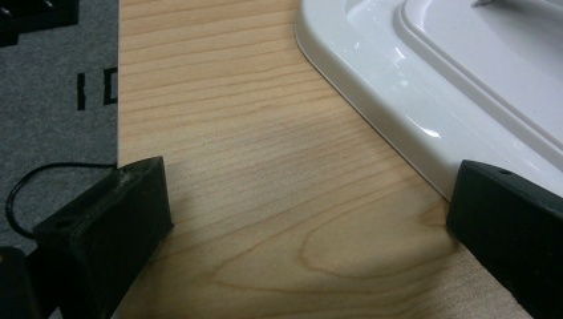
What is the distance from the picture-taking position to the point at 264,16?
139mm

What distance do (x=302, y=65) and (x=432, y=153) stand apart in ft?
0.212

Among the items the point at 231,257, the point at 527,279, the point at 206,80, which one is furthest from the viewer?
the point at 206,80

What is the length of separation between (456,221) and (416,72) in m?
0.064

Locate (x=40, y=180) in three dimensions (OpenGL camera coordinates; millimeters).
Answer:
(-611, -51, -724)

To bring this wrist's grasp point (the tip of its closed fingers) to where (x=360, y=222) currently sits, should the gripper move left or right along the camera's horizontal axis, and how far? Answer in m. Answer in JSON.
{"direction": "right", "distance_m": 0.017}

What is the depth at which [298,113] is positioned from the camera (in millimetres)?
116

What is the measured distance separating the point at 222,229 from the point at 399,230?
0.059 metres

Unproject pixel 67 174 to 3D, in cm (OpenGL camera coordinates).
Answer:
(-54.7, -3.8, -72.9)

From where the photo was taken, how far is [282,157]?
0.108m

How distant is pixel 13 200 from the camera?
70.3cm

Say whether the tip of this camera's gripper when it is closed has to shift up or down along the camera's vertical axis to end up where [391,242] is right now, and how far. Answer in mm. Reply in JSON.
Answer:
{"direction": "down", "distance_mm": 20}

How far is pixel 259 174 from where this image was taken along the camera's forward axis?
0.105m

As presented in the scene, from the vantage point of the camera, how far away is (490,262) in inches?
2.80

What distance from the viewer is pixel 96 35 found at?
0.929 meters

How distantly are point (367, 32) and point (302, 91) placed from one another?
40 mm

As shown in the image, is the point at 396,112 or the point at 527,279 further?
the point at 396,112

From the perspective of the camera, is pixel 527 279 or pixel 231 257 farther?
pixel 231 257

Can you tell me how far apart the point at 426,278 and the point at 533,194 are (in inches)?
1.66

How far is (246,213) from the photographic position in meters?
0.100

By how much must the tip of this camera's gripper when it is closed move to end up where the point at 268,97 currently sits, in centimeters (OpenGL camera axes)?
(-1.5, 3.3, -0.6)

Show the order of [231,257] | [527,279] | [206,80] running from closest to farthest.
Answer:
[527,279] → [231,257] → [206,80]

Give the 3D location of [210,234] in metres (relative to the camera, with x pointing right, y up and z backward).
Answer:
(-0.024, -0.025, -0.096)

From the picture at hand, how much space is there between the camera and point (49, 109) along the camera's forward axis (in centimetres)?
81.2

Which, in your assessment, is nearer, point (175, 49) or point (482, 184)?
point (482, 184)

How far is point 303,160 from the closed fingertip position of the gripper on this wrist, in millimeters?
9

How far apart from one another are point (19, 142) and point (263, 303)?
3.212ft
